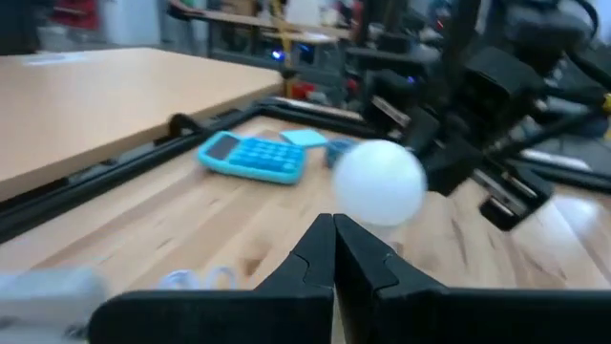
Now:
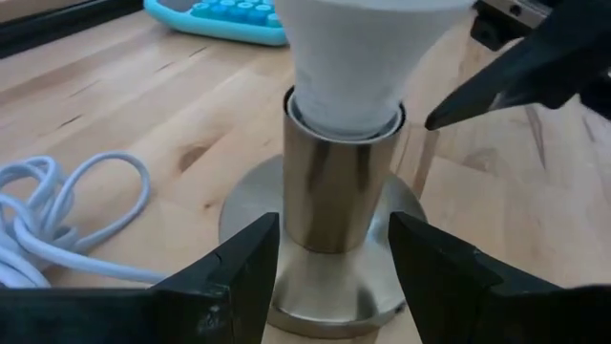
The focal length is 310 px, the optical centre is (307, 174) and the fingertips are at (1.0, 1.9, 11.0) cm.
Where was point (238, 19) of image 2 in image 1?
[262, 166]
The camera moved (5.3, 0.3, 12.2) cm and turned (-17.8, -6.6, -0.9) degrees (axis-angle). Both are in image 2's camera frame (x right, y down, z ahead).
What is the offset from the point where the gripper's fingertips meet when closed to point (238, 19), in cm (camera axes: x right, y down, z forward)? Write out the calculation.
Same point in image 1: (262, 166)
Lens distortion: small
Corrected for the turn = (262, 166) rotated by (17.8, 6.6, 0.9) degrees = (298, 66)
Disparity in x = 298 − 238 = 60 px
Pixels from centre = 298 − 307 = -9 px
Depth = (focal length × move right − pixels from centre × move ahead) ÷ disparity = (310 × 5.3 − (-9) × 12.2) ÷ 60 = (1643 − (-109.8)) ÷ 60 = 1752.8 ÷ 60 = 29.2 cm
Right of the camera = (x − centre x) × depth ÷ focal length = (238 − 307) × 29.2 ÷ 310 = -6.5 cm
Down from the camera = (y − centre y) × depth ÷ focal length = (19 − 174) × 29.2 ÷ 310 = -14.6 cm
Offset = (right, down, depth) − fingertips = (-6.5, -14.6, 29.2) − (1.0, 1.9, 11.0) = (-7.5, -16.5, 18.2) cm
Between the fingers? no
